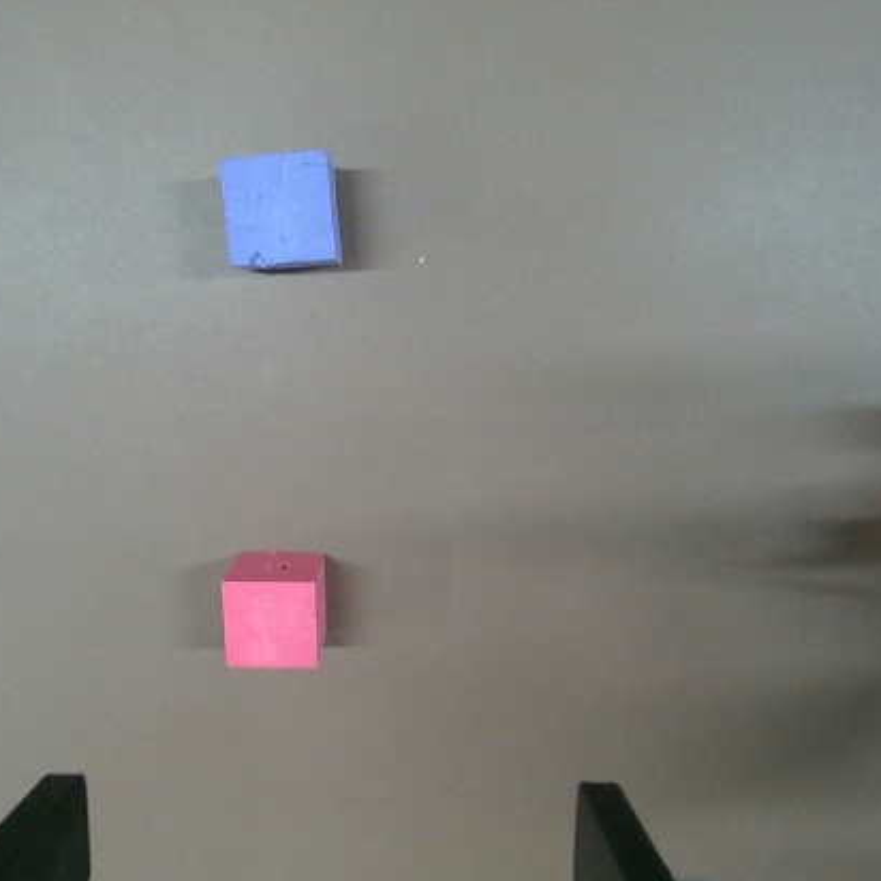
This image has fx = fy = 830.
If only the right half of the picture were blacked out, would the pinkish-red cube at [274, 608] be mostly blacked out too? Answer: no
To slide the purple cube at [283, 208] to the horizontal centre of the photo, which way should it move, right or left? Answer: right
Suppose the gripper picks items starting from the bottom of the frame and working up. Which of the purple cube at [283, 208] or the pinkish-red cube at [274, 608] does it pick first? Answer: the pinkish-red cube
